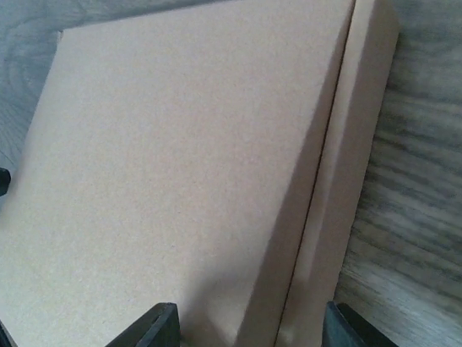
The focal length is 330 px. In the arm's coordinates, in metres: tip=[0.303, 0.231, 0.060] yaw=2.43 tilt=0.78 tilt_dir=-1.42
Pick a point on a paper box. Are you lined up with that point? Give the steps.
Paper box: pixel (190, 173)
Where the gripper would land if lowered vertically: (251, 322)
Offset right in the image ≈ -0.025 m
Offset up in the image ≈ 0.044 m
Image right, in the arm's axes = (cos(yaw), sin(yaw)) = (cos(2.43), sin(2.43)) = (-0.757, 0.653)
Image up, in the arm's axes = (-sin(yaw), cos(yaw)) = (-0.653, -0.757)
Move = offset right × image right + offset up × image up = -0.025 × (-0.757, 0.653) + 0.044 × (-0.653, -0.757) = (-0.010, -0.050) m
New position = tip + move = (0.303, 0.231) + (-0.010, -0.050) = (0.293, 0.181) m
Length of the move = √((-0.010)² + (-0.050)²) = 0.051 m
Lined up (within 0.02 m)? 0.051 ≥ 0.02, so no
